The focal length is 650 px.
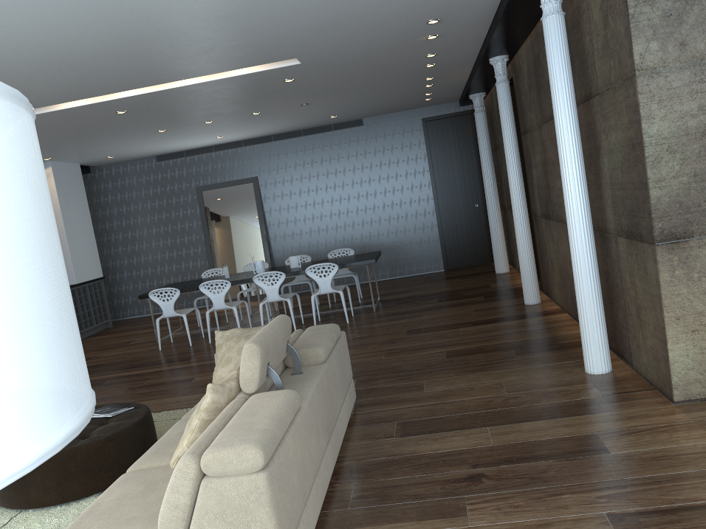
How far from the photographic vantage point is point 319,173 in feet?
39.9

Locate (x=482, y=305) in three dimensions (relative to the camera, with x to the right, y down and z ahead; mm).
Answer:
(1627, 510, 8208)

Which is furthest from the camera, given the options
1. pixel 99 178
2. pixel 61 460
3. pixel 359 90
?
pixel 99 178

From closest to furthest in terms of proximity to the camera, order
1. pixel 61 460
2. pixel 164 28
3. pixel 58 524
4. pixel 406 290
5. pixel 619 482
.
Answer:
pixel 619 482 < pixel 58 524 < pixel 61 460 < pixel 164 28 < pixel 406 290

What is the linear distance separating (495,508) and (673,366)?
163cm

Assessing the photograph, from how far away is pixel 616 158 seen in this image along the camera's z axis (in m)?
4.42

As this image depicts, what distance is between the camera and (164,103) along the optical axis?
7537 millimetres

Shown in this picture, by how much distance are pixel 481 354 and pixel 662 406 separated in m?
2.03

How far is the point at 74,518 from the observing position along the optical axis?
3771mm

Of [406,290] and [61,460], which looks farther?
[406,290]

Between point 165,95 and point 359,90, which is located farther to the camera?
point 359,90

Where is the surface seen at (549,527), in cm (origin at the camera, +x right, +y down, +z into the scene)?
(86, 116, 287)

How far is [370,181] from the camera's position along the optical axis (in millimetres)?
12078

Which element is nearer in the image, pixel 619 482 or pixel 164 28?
pixel 619 482

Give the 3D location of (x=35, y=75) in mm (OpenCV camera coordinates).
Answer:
(-2628, -1563, 5446)

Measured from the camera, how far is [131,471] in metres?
3.40

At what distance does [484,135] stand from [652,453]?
7.67 metres

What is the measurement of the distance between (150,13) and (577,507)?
392 cm

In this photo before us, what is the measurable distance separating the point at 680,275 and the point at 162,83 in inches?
196

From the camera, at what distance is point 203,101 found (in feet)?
25.6

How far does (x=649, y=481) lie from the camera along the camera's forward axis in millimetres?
3119

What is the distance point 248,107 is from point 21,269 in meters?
8.44

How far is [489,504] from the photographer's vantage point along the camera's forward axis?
3.16 metres
